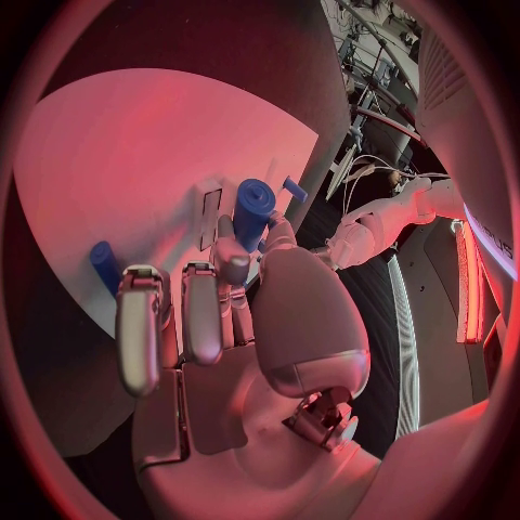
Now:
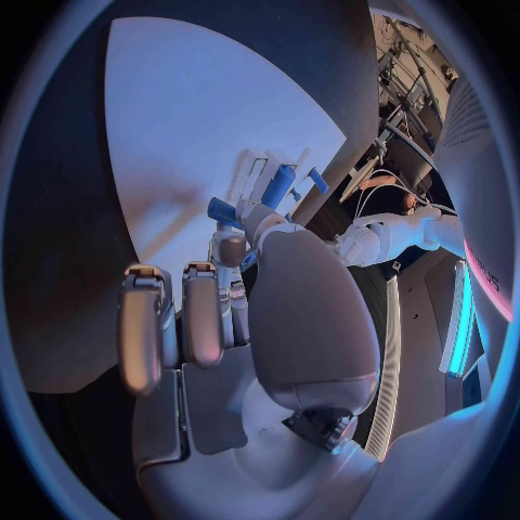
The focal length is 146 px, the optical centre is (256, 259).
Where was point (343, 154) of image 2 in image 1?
[319, 152]
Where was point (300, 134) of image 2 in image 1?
[260, 146]
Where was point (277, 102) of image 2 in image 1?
[217, 118]
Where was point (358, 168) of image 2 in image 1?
[338, 161]
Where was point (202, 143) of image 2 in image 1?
[134, 201]
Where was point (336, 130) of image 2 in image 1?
[305, 130]
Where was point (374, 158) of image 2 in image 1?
[352, 147]
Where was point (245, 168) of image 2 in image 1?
[198, 207]
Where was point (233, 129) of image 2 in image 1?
[168, 171]
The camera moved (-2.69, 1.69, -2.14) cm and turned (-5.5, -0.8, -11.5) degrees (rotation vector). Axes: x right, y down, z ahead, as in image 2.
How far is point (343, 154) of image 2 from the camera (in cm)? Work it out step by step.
Match in image 1: (319, 152)
Lens distortion: too large to triangulate
Depth ≈ 32.3 cm
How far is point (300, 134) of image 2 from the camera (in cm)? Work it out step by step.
Match in image 1: (260, 146)
Lens distortion: too large to triangulate
Depth ≈ 14.8 cm
